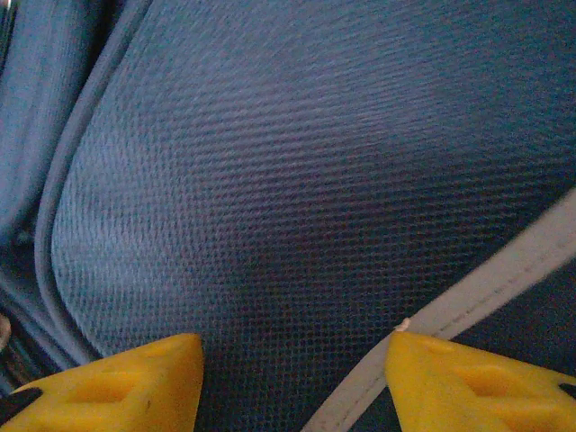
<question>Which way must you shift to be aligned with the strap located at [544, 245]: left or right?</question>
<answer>That's right.</answer>
